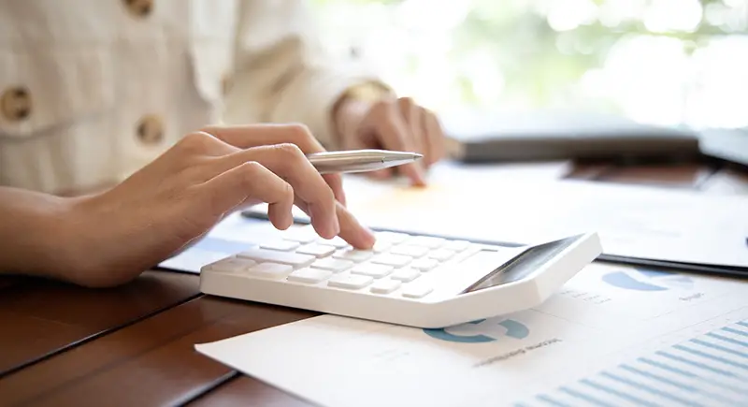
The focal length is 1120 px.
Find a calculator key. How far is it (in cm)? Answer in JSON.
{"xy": [278, 257], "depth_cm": 51.0}
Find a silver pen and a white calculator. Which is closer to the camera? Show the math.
Silver pen: at (360, 160), depth: about 53.4 cm
White calculator: at (399, 275), depth: about 47.9 cm
Compare the depths: 47.9 < 53.4
Answer: white calculator
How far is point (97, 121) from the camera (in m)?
0.766
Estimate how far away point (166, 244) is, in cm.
50.5
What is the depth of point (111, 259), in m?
0.499
